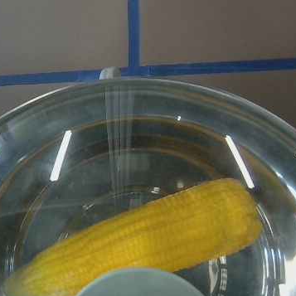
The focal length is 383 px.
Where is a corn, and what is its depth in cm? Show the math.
Position in the image: (149, 241)
Endpoints: (3, 289), (256, 204)
Apparent size = √((256 - 3)² + (289 - 204)²) = 267 px
Real size ≈ 17.9 cm
Depth = focal length × real size / apparent size = 383 × 17.9 / 267 = 25.7 cm
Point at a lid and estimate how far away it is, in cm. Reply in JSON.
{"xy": [116, 166], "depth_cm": 26.5}
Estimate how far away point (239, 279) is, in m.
0.275
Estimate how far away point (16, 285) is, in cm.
26.9
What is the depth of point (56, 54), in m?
0.345
